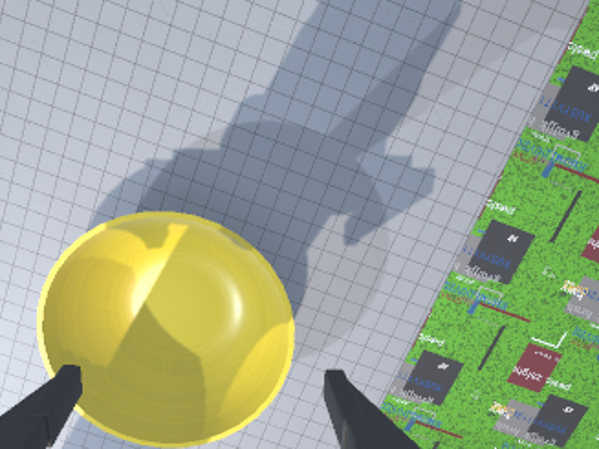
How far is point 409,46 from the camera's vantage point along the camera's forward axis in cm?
24.0

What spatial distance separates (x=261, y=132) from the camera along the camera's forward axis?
0.237m

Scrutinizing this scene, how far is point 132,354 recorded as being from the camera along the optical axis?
0.806 feet

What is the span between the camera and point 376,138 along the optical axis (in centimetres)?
24.8

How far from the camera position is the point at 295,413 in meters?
0.279

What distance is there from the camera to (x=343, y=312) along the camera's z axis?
268 mm

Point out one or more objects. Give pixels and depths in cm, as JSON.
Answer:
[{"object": "bowl", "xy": [167, 328], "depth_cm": 25.0}]

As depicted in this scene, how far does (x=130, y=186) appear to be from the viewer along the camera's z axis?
0.232m
